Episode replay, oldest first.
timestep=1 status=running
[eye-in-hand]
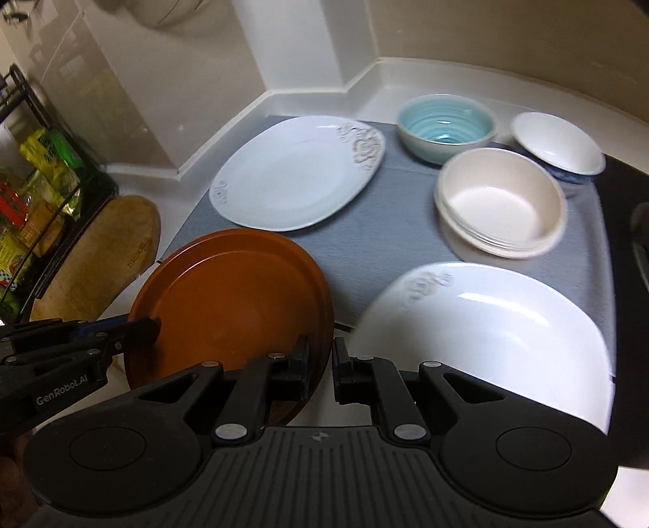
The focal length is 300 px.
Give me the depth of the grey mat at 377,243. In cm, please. Around 28.8 centimetres
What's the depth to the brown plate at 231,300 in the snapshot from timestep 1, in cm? Around 18.2 centimetres
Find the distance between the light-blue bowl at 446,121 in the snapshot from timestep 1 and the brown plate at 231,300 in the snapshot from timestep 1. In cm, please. Around 33.3 centimetres
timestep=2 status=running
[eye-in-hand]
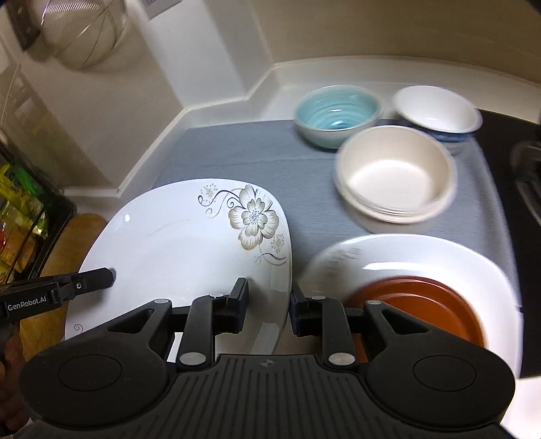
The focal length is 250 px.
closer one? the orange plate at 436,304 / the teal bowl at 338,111 The orange plate
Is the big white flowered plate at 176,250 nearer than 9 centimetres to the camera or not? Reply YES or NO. NO
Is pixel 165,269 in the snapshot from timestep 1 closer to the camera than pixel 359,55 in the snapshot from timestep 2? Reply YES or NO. YES
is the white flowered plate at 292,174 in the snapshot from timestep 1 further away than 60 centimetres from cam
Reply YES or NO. NO
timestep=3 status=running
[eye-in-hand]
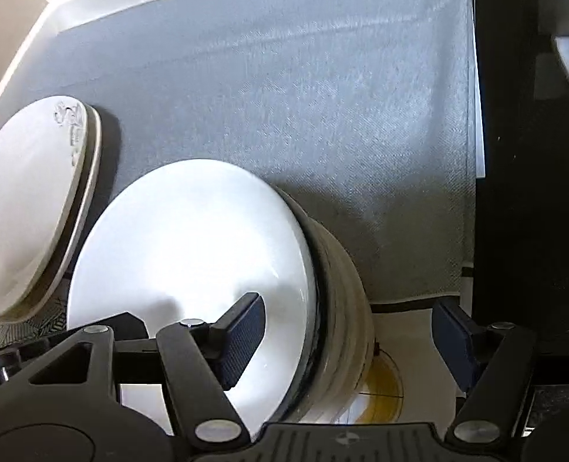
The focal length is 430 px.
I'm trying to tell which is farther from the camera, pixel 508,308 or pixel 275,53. Pixel 275,53
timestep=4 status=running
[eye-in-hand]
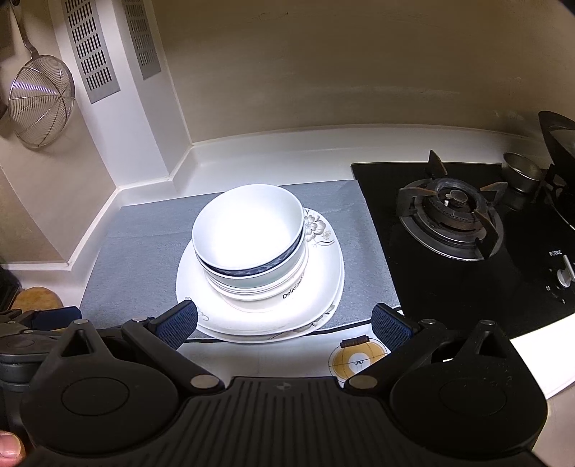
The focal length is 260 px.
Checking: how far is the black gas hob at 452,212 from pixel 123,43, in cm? Around 60.4 centimetres
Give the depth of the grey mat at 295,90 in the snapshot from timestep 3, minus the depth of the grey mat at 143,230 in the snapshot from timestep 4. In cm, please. -16.6 centimetres
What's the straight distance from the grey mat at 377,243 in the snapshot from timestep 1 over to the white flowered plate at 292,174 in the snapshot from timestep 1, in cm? Around 15.5 centimetres
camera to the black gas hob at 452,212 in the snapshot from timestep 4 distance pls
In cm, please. Around 35.2 centimetres
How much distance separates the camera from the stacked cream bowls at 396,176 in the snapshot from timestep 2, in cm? Around 26.3 centimetres
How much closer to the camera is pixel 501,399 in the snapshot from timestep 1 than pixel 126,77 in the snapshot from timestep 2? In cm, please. 25.7 centimetres
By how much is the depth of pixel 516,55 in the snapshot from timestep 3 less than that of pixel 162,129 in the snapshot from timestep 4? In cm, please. 23.2 centimetres
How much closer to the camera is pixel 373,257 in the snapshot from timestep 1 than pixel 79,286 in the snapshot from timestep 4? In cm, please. 10.9 centimetres
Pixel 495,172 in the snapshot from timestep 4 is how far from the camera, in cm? Around 47.0 centimetres
